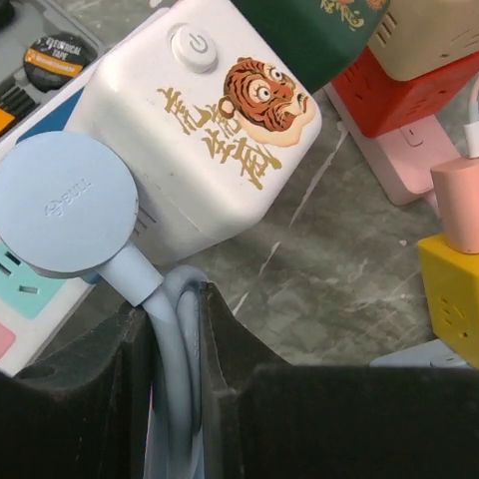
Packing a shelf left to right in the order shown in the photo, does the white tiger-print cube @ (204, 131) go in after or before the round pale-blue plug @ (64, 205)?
After
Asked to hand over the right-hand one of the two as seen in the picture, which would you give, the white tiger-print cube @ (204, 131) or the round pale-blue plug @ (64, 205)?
The white tiger-print cube
